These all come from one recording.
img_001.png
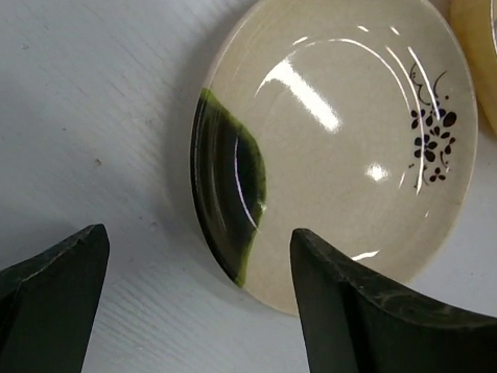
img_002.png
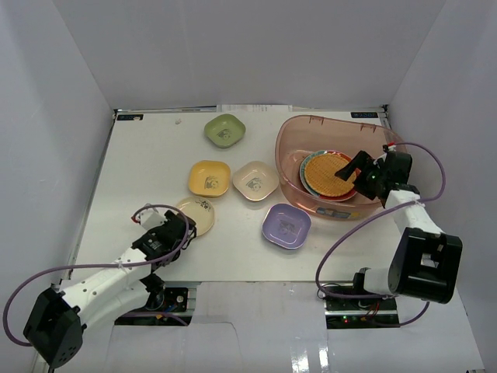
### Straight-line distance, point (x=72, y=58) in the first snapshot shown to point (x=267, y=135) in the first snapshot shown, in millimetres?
84 millimetres

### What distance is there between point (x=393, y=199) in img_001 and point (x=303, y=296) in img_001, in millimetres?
112 millimetres

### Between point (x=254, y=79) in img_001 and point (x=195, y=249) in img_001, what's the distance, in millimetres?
75 millimetres

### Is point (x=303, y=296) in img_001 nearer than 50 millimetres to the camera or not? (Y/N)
N

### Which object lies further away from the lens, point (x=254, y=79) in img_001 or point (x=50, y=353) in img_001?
point (x=254, y=79) in img_001

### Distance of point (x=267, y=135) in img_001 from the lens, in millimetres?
179 millimetres

